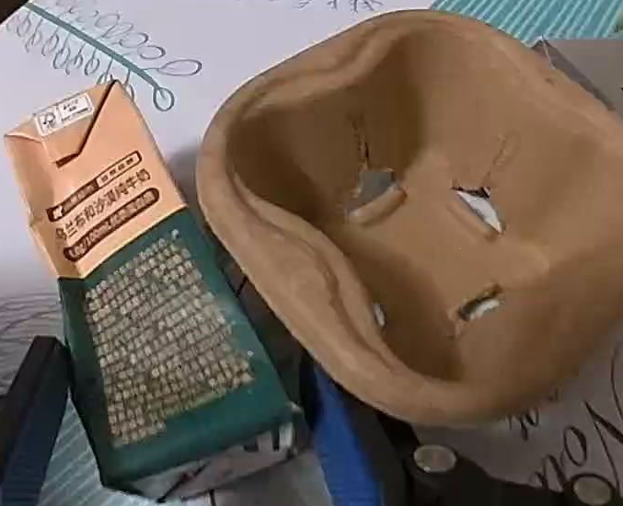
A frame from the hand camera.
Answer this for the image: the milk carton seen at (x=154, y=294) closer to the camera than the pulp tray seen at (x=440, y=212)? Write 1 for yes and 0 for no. 1
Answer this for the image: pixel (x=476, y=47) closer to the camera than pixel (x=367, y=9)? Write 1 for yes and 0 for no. 1
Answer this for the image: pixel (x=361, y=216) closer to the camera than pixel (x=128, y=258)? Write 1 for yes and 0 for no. 0
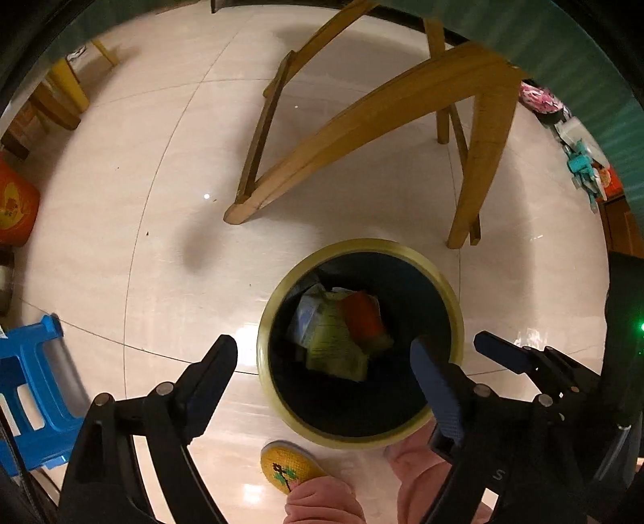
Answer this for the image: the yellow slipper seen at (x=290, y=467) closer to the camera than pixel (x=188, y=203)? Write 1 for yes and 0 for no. 1
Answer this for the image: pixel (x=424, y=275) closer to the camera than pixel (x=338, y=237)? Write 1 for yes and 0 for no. 1
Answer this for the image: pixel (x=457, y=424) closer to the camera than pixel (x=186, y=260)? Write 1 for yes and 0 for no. 1
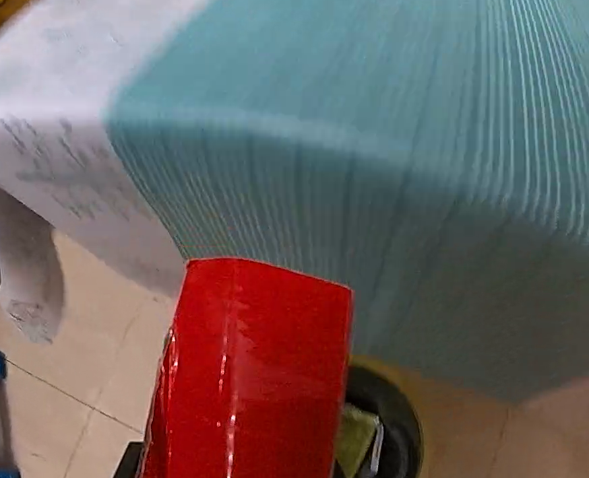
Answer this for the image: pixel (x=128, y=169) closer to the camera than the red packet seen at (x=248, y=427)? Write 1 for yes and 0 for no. 0
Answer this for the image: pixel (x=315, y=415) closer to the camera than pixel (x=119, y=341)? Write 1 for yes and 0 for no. 1
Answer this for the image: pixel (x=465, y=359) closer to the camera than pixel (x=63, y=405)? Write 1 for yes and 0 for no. 1
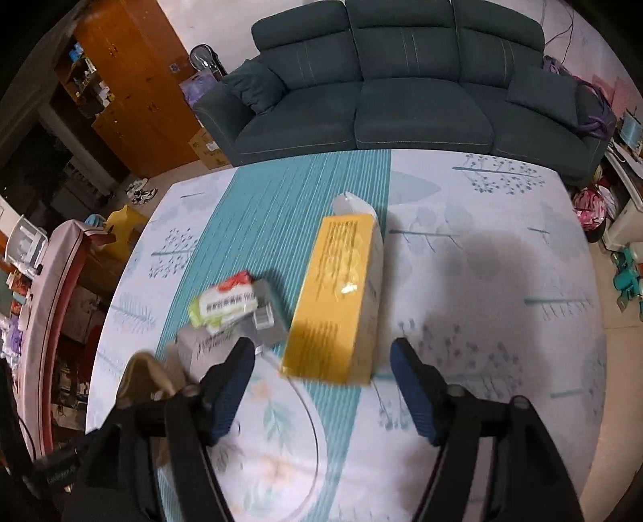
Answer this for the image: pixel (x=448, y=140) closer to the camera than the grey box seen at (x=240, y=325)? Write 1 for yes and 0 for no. 0
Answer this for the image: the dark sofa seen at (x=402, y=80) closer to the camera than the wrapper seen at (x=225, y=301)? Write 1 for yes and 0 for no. 0
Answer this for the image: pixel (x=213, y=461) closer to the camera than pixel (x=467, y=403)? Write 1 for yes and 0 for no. 0
